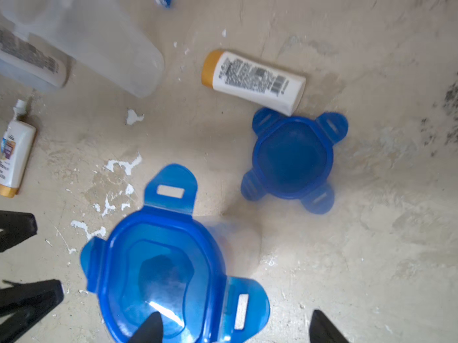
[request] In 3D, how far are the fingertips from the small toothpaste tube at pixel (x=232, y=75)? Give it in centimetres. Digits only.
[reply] 23.7
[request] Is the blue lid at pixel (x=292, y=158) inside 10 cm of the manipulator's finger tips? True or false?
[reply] False.
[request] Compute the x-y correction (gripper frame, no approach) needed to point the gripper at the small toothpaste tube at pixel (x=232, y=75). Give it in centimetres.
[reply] 0.4 to the left / 9.1 up
